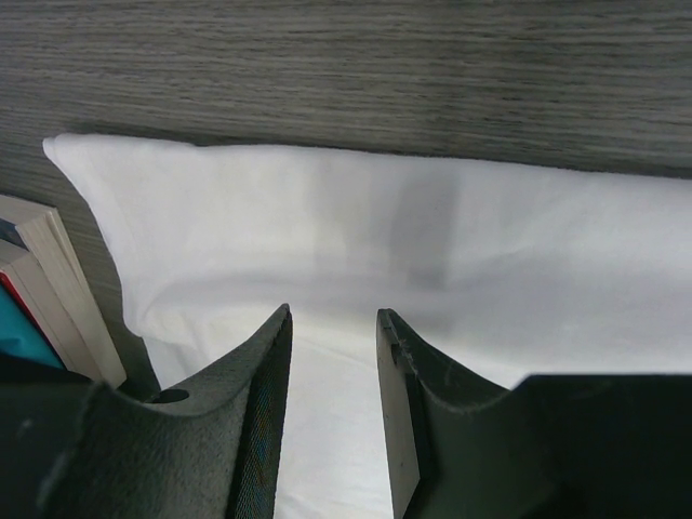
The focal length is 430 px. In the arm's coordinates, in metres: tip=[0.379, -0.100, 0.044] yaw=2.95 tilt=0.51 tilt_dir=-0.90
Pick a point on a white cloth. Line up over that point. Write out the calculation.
White cloth: pixel (527, 269)
Spot straight below the gripper: (361, 279)
Error right in the picture ~ 0.057 m
Error up in the picture ~ 0.020 m
Picture right, in the arm's axes = (cos(yaw), sin(yaw)) = (cos(2.95), sin(2.95)) = (-0.982, 0.190)
Picture up, in the arm's axes = (-sin(yaw), cos(yaw)) = (-0.190, -0.982)
Move = error right * picture right + error up * picture up = 0.057 * (-0.982, 0.190) + 0.020 * (-0.190, -0.982) = (-0.060, -0.009) m
Target = tip + move = (0.379, -0.100) + (-0.060, -0.009) = (0.319, -0.109) m
Length of the move = sqrt((-0.060)**2 + (-0.009)**2) = 0.061 m
Lined up already (within 0.02 m)? 0.061 >= 0.02, so no
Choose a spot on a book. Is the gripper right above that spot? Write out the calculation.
Book: pixel (32, 226)
Spot straight below the gripper: (361, 279)
Error right in the picture ~ -0.190 m
Error up in the picture ~ -0.011 m (as if seen from straight overhead; perspective puts the point's pixel above the landing spot)
Picture right, in the arm's axes = (cos(yaw), sin(yaw)) = (cos(2.95), sin(2.95)) = (-0.982, 0.190)
Picture up, in the arm's axes = (-sin(yaw), cos(yaw)) = (-0.190, -0.982)
Move = error right * picture right + error up * picture up = -0.190 * (-0.982, 0.190) + (-0.011) * (-0.190, -0.982) = (0.189, -0.025) m
Target = tip + move = (0.379, -0.100) + (0.189, -0.025) = (0.568, -0.125) m
Length of the move = sqrt(0.189**2 + (-0.025)**2) = 0.191 m
Lined up (within 0.02 m)? 0.191 >= 0.02, so no
